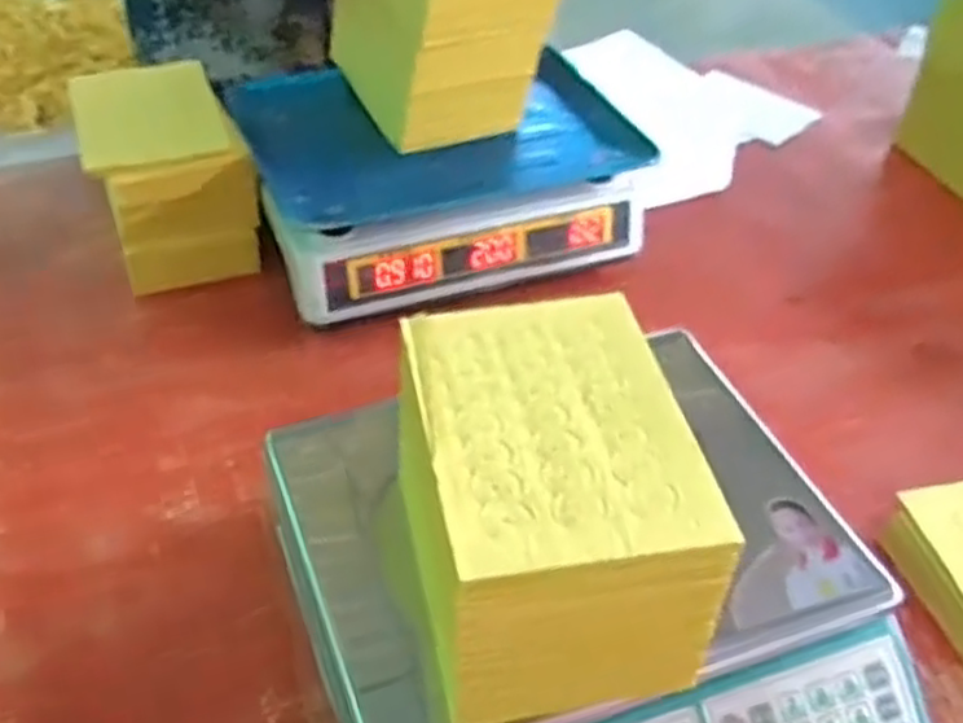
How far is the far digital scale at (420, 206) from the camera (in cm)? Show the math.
Opposite edges: (268, 226), (653, 142)
Real size: about 35.6 cm
Size in pixels = sqrt((653 - 268)^2 + (226 - 142)^2) = 394 px
Focal length: about 880 px
Distance = focal length * real size / size in pixels = 880 * 35.6 / 394 = 79.5 cm
